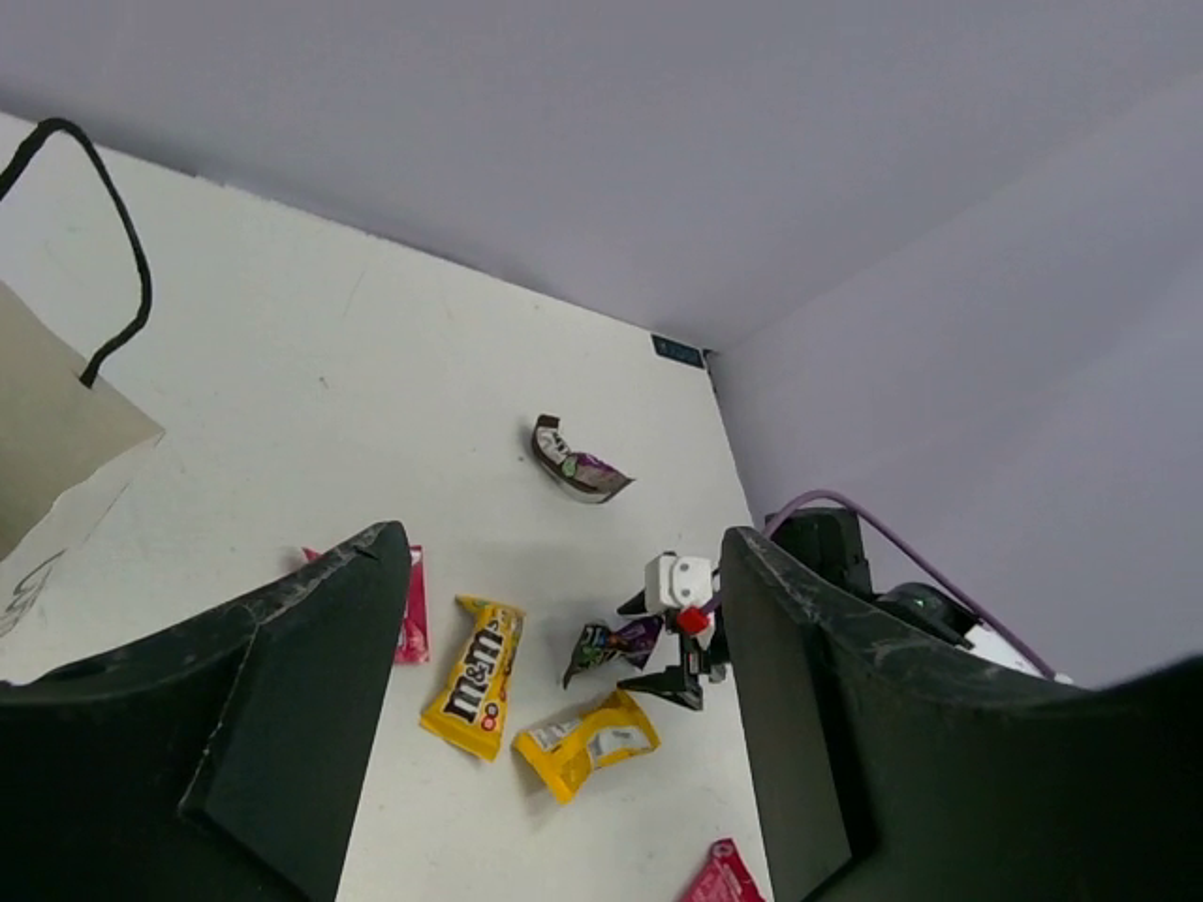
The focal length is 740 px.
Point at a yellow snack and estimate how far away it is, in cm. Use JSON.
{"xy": [465, 715], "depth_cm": 55.2}
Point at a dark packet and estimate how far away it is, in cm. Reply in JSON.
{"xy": [598, 643], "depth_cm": 64.6}
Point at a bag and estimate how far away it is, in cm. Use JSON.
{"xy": [78, 440], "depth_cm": 26.1}
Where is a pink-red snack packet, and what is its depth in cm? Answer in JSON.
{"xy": [416, 637], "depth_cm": 55.8}
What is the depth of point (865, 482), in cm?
94.2
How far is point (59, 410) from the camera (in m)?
0.262
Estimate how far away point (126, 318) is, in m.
0.513
